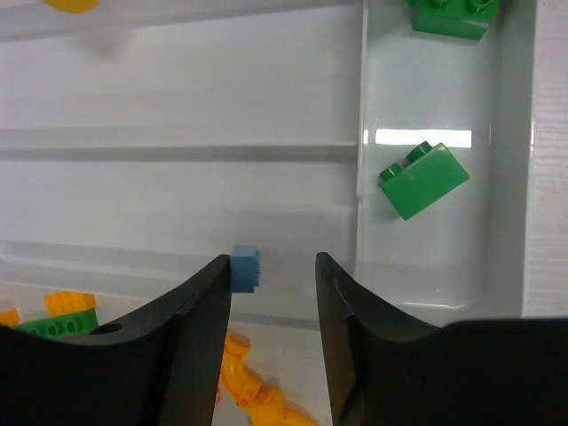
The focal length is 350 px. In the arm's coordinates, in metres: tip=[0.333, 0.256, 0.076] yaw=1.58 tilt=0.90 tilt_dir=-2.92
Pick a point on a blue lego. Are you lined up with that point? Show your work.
Blue lego: at (245, 256)
Going straight down, the gripper lands at: (298, 250)
Gap right in the picture ≈ -0.011 m
Gap up in the picture ≈ 0.002 m
Picture right, in the arm's axes = (cos(yaw), sin(yaw)) = (cos(1.58), sin(1.58)) = (-0.009, 1.000)
Picture up, in the arm's axes = (-sin(yaw), cos(yaw)) = (-1.000, -0.009)
Move = gap right × picture right + gap up × picture up = -0.011 × (-0.009, 1.000) + 0.002 × (-1.000, -0.009) = (-0.002, -0.011) m
Target = tip + move = (0.333, 0.256) + (-0.002, -0.011) = (0.331, 0.245) m
Length of the move = √((-0.002)² + (-0.011)²) = 0.011 m
Lined up (within 0.02 m)? 0.011 < 0.02, so yes
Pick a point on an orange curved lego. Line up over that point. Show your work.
Orange curved lego: at (263, 401)
Going straight down, the gripper lands at: (298, 250)
Gap right in the picture ≈ -0.021 m
Gap up in the picture ≈ -0.086 m
Picture right, in the arm's axes = (cos(yaw), sin(yaw)) = (cos(1.58), sin(1.58)) = (-0.009, 1.000)
Picture up, in the arm's axes = (-sin(yaw), cos(yaw)) = (-1.000, -0.009)
Move = gap right × picture right + gap up × picture up = -0.021 × (-0.009, 1.000) + (-0.086) × (-1.000, -0.009) = (0.086, -0.020) m
Target = tip + move = (0.333, 0.256) + (0.086, -0.020) = (0.419, 0.236) m
Length of the move = √(0.086² + (-0.020)²) = 0.088 m
Lined up already (within 0.02 m)? 0.088 ≥ 0.02, so no
